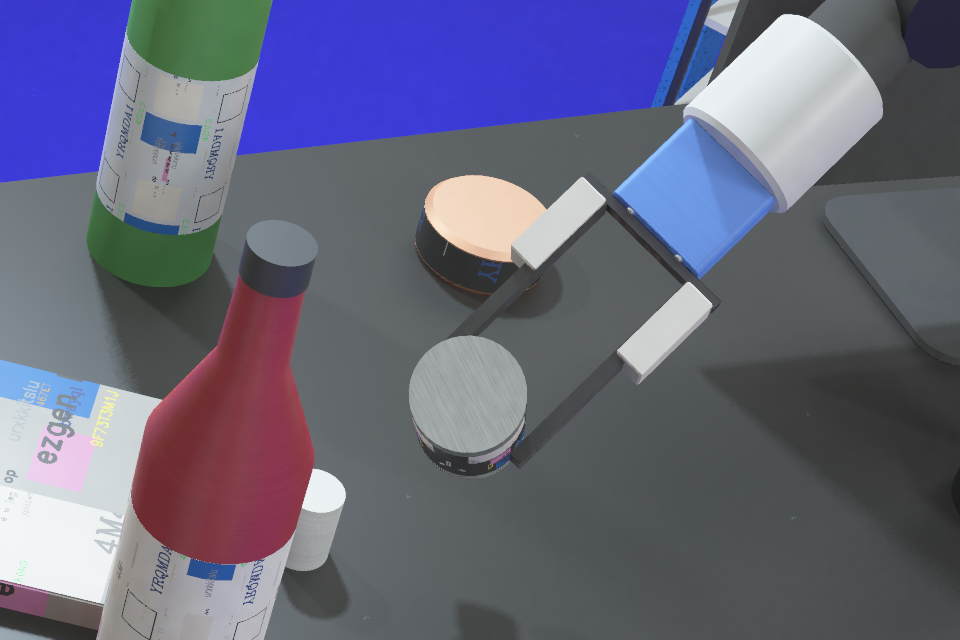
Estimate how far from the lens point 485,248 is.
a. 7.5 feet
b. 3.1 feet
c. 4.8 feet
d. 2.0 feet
c.
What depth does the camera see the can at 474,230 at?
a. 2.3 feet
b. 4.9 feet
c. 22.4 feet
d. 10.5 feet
b.
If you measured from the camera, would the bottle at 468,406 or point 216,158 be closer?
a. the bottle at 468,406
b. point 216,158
a.
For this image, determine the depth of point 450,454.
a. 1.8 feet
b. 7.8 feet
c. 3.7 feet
c.
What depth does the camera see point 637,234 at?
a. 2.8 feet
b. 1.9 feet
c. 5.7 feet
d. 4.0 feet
d.
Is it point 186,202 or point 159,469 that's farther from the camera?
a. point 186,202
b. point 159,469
a.
